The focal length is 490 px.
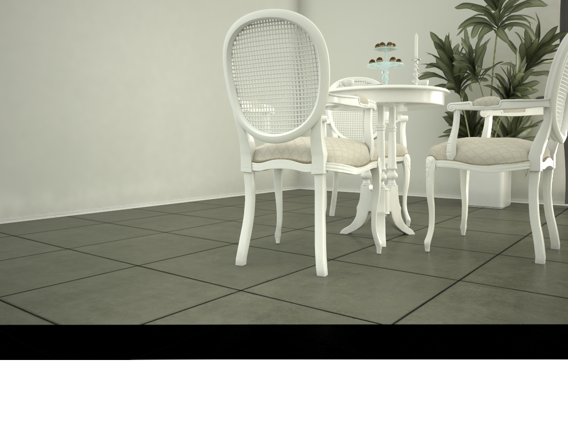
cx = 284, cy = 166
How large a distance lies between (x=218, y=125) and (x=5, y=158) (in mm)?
2079

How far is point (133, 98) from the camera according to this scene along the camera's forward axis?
13.7 feet

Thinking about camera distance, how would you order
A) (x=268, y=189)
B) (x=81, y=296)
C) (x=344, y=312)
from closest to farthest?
(x=344, y=312), (x=81, y=296), (x=268, y=189)

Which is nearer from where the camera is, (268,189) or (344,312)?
(344,312)

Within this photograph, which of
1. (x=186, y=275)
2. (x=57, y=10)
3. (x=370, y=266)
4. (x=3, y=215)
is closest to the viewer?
(x=186, y=275)

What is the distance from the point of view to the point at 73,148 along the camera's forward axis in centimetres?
377

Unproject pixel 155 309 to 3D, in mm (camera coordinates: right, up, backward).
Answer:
(-414, -460, -1574)

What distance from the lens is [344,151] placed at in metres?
2.08

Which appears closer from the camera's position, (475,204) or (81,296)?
(81,296)

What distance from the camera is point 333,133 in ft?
12.1

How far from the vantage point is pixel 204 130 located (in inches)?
191

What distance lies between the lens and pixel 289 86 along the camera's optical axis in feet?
19.4

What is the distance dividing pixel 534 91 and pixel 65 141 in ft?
12.2

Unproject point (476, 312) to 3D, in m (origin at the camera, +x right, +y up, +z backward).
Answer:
(0.61, -0.46, -1.54)

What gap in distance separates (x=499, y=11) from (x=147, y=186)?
3.25 meters

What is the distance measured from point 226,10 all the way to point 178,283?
12.4ft

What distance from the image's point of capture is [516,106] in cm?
217

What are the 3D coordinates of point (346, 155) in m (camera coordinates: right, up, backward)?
(0.27, 0.05, -2.07)

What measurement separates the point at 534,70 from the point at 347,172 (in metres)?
3.26

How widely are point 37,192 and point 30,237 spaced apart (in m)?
0.83

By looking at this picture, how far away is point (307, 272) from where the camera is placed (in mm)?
2047

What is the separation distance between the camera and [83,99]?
3822mm

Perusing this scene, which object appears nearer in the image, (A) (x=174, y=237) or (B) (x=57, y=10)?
(A) (x=174, y=237)
